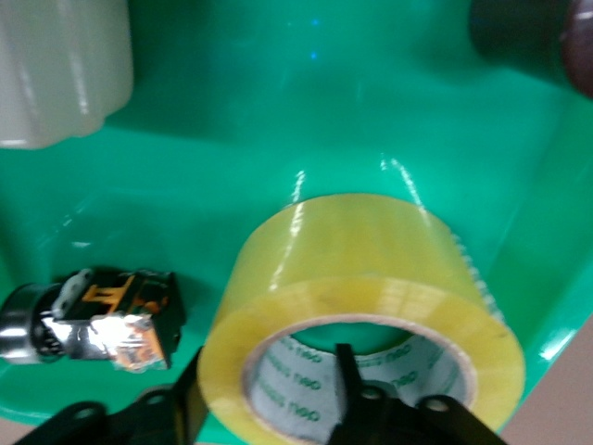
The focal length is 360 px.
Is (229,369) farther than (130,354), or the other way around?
(130,354)

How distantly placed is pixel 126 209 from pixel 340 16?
0.338ft

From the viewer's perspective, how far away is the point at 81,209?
0.463 feet

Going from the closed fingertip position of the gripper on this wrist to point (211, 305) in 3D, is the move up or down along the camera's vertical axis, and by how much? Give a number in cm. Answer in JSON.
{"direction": "up", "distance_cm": 2.6}

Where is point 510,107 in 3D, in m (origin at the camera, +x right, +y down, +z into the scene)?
(0.066, -0.037, 0.112)

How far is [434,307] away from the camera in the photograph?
99 millimetres

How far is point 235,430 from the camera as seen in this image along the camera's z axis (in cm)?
14.1

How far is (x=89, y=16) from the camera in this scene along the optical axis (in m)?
0.080

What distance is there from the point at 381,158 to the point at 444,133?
2.2 cm

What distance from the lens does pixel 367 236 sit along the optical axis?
11.1 cm

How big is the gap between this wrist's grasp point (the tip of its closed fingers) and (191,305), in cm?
4.7

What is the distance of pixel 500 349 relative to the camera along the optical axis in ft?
0.347

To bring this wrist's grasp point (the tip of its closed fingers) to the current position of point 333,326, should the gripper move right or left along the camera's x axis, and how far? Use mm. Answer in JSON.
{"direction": "right", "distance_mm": 26}

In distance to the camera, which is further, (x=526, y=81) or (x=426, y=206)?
(x=426, y=206)

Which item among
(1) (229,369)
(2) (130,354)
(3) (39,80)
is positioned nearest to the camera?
(3) (39,80)

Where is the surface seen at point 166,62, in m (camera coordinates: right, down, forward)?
(-0.041, -0.051, 0.110)

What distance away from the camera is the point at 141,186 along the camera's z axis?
0.134 m

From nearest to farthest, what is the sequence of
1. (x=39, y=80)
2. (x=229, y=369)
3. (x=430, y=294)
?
(x=39, y=80), (x=430, y=294), (x=229, y=369)

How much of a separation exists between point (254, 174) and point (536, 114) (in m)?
0.094

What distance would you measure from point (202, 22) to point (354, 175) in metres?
0.067

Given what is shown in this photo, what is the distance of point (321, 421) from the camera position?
0.155m

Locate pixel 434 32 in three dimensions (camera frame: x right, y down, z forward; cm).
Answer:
(3.8, -5.5, 10.2)

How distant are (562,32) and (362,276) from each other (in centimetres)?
6.7

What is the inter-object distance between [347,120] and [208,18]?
0.169 feet

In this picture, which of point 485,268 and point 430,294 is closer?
point 430,294

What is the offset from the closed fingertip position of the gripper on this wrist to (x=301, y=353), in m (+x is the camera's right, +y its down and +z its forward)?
(0.011, 0.000, 0.011)

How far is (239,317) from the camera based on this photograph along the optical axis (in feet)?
0.340
